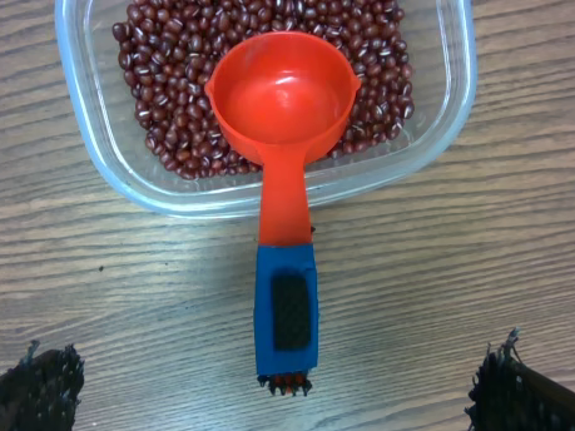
Question: Determine if the end effector, advanced 5.8 cm along its pointing direction, would still be short of the red plastic scoop.
(A) No
(B) Yes
Answer: (B) Yes

Question: For the fingers to point straight at the bowl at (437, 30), how much horizontal and vertical travel is needed?
(A) left 6.5 cm and up 7.4 cm
(B) right 6.5 cm and down 7.4 cm
(C) left 6.5 cm and down 7.4 cm
(D) right 6.5 cm and up 7.4 cm
Answer: (D) right 6.5 cm and up 7.4 cm

Question: how far ahead of the gripper tips is the bowl along its axis
(A) 11.7 cm
(B) 38.5 cm
(C) 21.2 cm
Answer: (A) 11.7 cm

